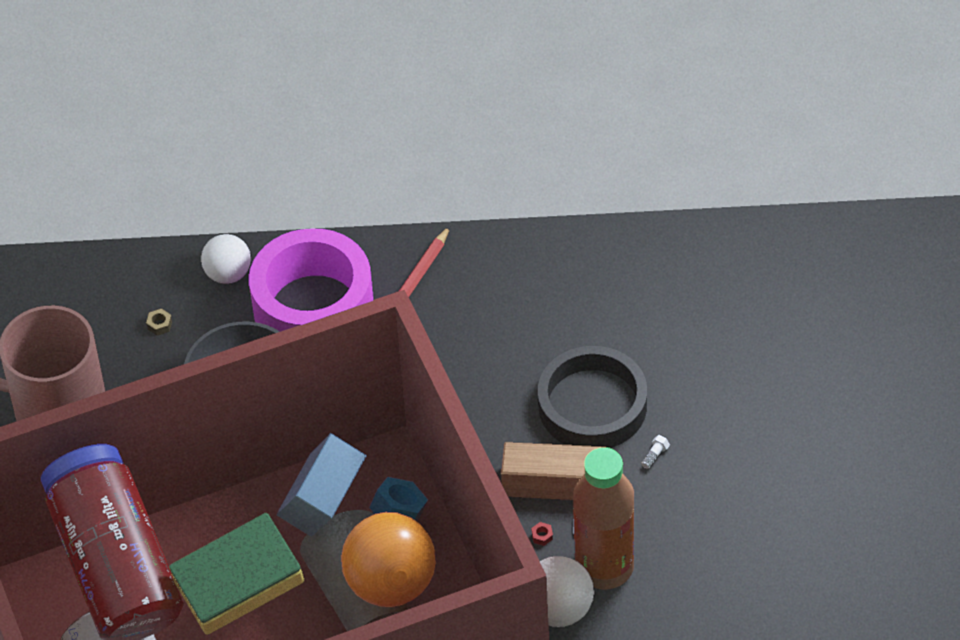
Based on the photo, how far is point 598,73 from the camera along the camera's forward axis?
13.674 feet

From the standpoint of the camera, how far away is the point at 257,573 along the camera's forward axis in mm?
2672

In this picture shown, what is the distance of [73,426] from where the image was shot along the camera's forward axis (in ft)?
9.024

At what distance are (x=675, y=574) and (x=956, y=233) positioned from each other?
1.428 ft

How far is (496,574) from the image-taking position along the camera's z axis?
9.047 ft

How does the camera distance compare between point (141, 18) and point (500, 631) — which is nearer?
point (500, 631)

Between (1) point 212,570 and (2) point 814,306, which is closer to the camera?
(1) point 212,570

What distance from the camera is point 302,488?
2739mm

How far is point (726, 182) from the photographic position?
13.316 ft

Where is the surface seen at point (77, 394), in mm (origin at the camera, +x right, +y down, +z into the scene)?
(-336, 62, 2878)

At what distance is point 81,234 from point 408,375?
1281 mm

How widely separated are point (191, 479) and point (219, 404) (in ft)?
0.310

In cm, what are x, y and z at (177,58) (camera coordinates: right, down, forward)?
(-36.9, -31.9, 420.7)

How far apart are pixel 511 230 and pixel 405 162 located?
3.450ft

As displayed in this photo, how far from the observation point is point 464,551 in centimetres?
284.9

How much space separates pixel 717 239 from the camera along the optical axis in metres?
3.041

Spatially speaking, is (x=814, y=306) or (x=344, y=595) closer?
(x=344, y=595)

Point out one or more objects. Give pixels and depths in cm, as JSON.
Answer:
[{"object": "ball", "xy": [566, 590], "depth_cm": 276.5}, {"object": "jar", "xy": [111, 544], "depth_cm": 268.5}]
